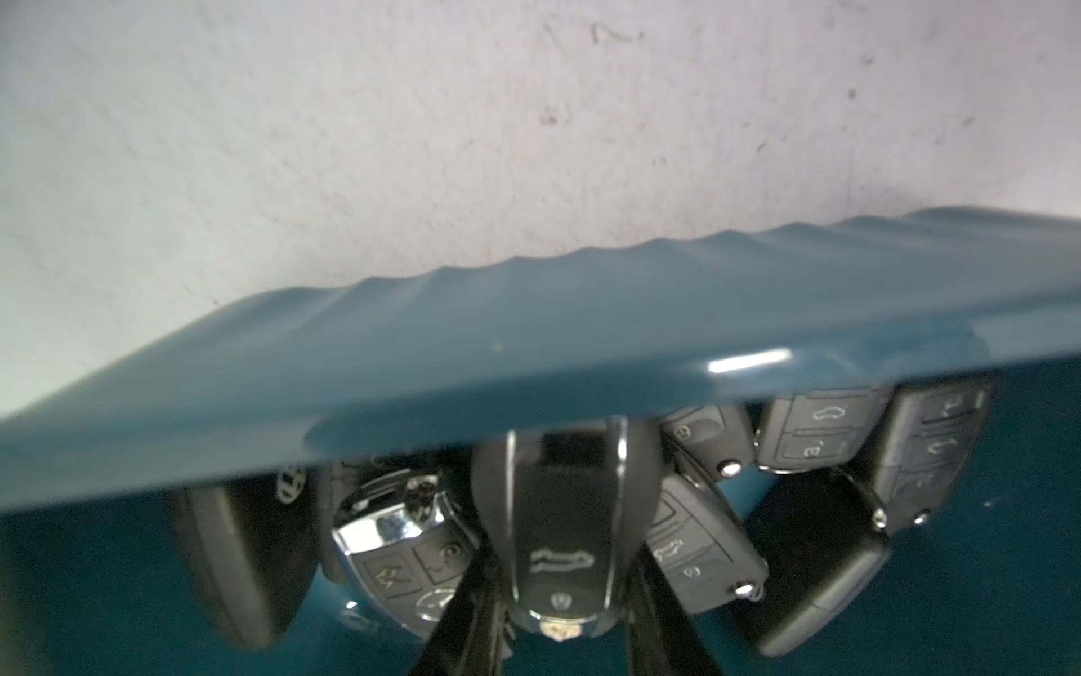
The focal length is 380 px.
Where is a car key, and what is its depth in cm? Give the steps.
Position in the image: (816, 428)
Opposite edges: (755, 440), (878, 419)
Span in the image = √((878 - 755)² + (440 - 419)²) = 125 px
Physical span ≈ 3.0 cm
Distance = focal length · physical span / span in the image = 380 · 3.0 / 125 = 9.1 cm
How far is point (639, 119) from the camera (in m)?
0.076
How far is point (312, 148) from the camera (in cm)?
7.3
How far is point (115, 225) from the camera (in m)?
0.076
